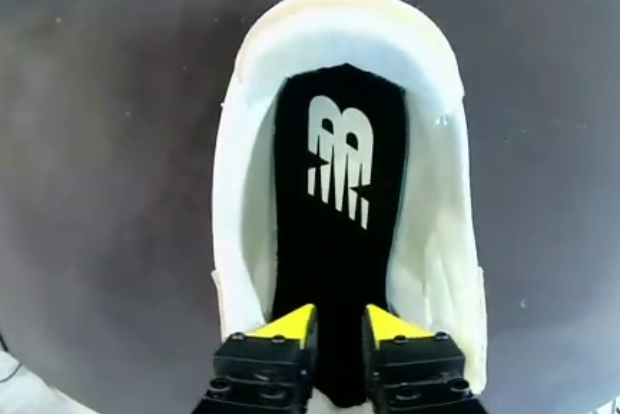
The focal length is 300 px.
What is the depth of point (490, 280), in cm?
20.2
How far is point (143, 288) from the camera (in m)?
0.198
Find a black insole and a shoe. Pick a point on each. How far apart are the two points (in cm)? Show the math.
Black insole: at (318, 272), depth ≈ 14.1 cm
Shoe: at (341, 172), depth ≈ 13.3 cm
Offset across the image ≈ 4.8 cm
Depth offset = 14.1 - 13.3 = 0.8 cm
Total distance = sqrt(offset across the image^2 + depth offset^2) = sqrt(4.8^2 + 0.8^2) = 4.9 cm
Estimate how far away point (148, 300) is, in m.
0.201
